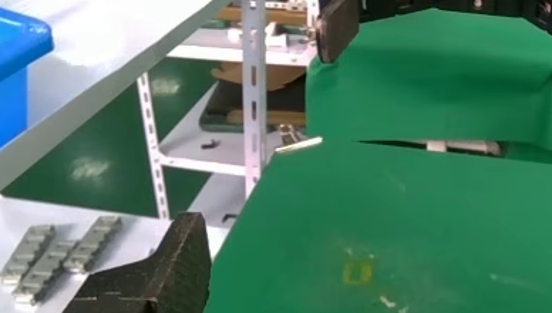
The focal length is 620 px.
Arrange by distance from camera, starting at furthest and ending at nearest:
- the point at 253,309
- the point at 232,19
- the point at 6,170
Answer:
the point at 232,19 → the point at 253,309 → the point at 6,170

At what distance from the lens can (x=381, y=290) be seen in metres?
0.667

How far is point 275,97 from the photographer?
186.0cm

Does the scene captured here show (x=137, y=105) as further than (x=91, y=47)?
Yes

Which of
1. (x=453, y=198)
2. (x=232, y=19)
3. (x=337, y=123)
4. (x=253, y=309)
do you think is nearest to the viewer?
(x=253, y=309)

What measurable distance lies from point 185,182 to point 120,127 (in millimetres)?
535

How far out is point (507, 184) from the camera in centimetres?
84.1

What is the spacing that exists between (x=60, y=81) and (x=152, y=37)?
0.357 feet

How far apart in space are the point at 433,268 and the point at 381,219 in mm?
110

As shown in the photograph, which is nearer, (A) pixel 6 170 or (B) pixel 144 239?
(A) pixel 6 170

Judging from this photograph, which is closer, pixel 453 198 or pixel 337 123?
pixel 453 198

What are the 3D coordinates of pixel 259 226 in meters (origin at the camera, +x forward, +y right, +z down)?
(0.779, -0.018, 0.089)

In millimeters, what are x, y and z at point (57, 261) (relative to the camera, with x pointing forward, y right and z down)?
(878, -292, 143)

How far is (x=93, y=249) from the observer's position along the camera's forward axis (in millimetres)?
895

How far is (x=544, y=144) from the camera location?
1.421 m

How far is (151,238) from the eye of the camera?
94.1 centimetres

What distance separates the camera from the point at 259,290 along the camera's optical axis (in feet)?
2.224

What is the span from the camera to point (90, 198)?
2.300m

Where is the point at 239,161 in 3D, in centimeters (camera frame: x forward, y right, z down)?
(193.2, -10.4, 1.8)

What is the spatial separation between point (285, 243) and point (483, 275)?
23.7 centimetres

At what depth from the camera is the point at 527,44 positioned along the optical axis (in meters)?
1.398

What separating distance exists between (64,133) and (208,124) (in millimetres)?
1681

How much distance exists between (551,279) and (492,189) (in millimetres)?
188
